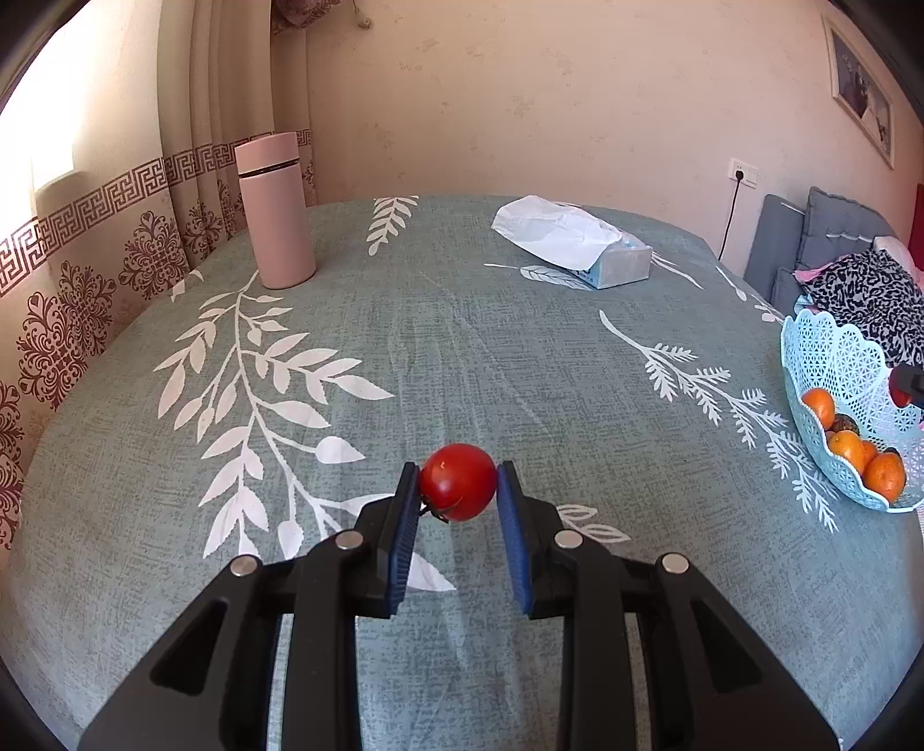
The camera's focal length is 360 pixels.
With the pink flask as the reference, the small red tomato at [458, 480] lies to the right in the picture.
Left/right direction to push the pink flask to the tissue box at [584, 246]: right.
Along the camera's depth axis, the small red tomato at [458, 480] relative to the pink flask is closer.
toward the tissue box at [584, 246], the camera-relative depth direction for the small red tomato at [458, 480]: farther
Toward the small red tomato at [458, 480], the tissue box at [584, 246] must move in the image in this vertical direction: down.
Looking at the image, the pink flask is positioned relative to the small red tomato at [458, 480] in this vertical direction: up.
